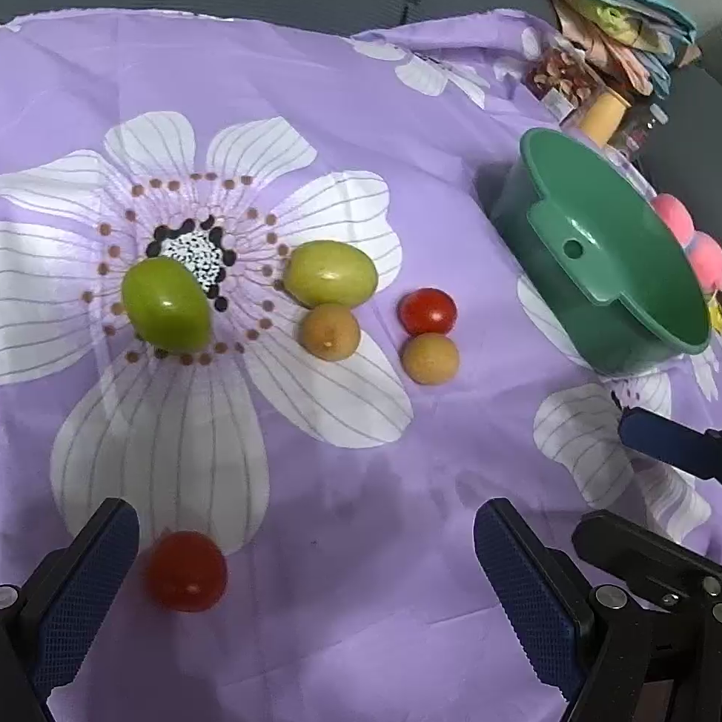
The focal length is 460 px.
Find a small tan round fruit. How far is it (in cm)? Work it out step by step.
Location: (330, 329)
Opposite edges: (299, 328), (360, 337)
Size in pixels = √((360 − 299)² + (337 − 328)²) = 62 px
True size ≈ 2.8 cm
Depth = focal length × true size ÷ size in pixels = 460 × 2.8 ÷ 62 = 20.8 cm
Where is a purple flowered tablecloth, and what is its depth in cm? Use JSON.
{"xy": [349, 645], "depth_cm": 14.9}
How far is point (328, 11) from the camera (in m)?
0.445
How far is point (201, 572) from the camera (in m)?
0.135
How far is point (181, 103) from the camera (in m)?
0.259
